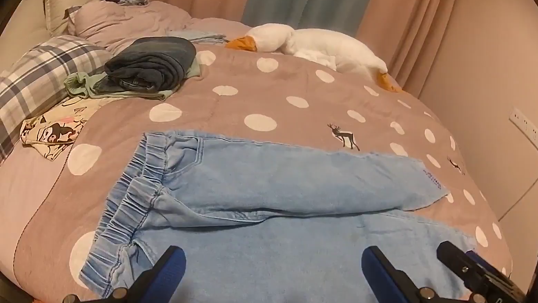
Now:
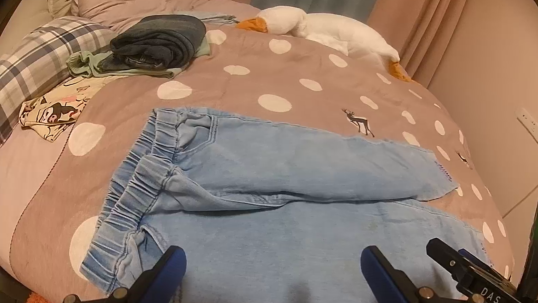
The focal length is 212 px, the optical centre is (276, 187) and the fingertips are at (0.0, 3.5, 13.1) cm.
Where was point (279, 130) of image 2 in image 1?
[262, 149]
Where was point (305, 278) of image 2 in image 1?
[284, 287]
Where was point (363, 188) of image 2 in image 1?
[345, 201]
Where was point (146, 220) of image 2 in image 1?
[137, 235]
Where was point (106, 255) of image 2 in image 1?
[102, 265]
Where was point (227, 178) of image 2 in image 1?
[211, 196]
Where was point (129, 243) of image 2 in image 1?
[122, 255]
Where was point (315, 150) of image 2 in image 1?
[297, 167]
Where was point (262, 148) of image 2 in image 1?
[246, 167]
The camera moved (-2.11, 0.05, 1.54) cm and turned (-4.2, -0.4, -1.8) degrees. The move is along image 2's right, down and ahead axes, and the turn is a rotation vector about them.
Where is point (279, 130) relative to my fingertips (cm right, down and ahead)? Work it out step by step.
Same point in image 1: (262, 149)
Lens distortion: small
With the camera's turn undone = (262, 149) rotated by (4.2, 0.4, 1.8) degrees = (265, 132)
Parallax in x = 265 - 279 = -14 px
Pixels from centre = 265 - 276 = -11 px
Depth = (focal length * move right - pixels from centre * move ahead) / parallax = (212 * (-2.11) - (-11) * 1.54) / (-14) = (-447.32 - (-16.94)) / (-14) = -430.38 / (-14) = 30.7 cm
Right of the camera: about 0.3 cm
Down from the camera: about -8.6 cm
From the fingertips = (right, down, depth) - fingertips = (0.3, -8.6, 30.7) - (0.0, 3.5, 13.1) = (0.3, -12.1, 17.6) cm
Is that point where the fingertips would close? no
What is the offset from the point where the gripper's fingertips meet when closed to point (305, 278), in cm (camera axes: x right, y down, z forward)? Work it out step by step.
Same point in image 1: (284, 287)
Lens distortion: too large to triangulate
Depth by eye: about 18.0 cm
Right of the camera: about 2.7 cm
Down from the camera: about 8.3 cm
From the fingertips = (right, down, depth) - fingertips = (2.7, 8.3, 18.0) - (0.0, 3.5, 13.1) = (2.7, 4.8, 4.9) cm
Is that point where the fingertips would close? no
